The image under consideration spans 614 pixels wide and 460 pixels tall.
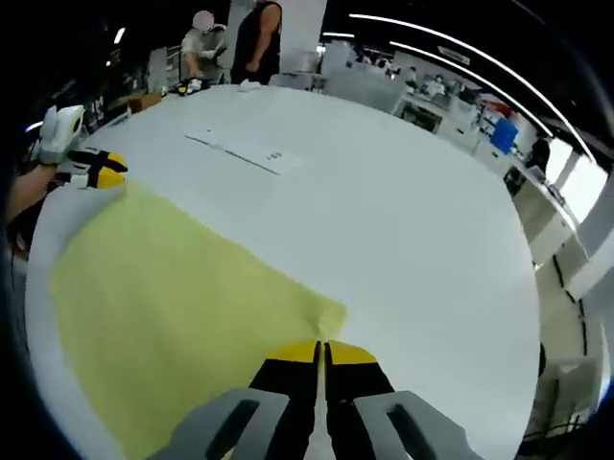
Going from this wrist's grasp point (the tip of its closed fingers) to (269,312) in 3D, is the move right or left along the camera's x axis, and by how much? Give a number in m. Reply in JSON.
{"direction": "left", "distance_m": 0.045}

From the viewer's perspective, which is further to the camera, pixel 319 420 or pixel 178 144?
pixel 178 144

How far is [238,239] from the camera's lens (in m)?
0.178

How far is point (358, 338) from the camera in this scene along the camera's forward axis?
0.447 feet

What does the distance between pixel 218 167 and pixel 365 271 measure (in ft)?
0.780

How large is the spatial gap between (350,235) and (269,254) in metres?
0.080

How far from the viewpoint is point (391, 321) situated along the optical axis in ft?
0.481

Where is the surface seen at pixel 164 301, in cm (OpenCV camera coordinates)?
(-12.1, 4.4, 12.4)

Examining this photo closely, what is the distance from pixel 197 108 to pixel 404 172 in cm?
65.4

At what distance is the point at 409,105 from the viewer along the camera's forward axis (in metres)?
2.920

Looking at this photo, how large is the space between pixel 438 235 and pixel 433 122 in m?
3.915

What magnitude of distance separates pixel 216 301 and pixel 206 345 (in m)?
0.034

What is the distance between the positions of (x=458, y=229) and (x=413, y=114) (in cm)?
395.4

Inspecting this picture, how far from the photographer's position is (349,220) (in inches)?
8.25

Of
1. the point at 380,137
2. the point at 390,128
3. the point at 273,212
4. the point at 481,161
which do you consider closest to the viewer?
the point at 273,212

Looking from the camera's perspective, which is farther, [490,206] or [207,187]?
[490,206]

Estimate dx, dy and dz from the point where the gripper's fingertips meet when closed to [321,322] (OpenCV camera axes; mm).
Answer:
(-8, -1, 9)

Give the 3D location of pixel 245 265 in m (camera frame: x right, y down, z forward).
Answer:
(-0.059, 0.016, 0.158)

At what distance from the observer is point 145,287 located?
4.95 inches

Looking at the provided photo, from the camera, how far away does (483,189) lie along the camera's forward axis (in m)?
0.342

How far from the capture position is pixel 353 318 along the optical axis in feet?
0.477

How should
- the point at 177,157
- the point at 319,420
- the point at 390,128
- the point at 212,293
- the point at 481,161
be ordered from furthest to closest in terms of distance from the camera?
the point at 481,161 > the point at 390,128 > the point at 177,157 > the point at 212,293 > the point at 319,420

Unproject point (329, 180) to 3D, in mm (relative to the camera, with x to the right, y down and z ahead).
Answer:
(15, -83, 250)

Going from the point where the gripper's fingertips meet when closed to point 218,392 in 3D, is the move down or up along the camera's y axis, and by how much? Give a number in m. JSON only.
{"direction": "down", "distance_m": 0.039}

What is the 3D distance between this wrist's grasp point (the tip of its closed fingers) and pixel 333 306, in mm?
22

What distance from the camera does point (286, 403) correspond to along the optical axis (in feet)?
0.168
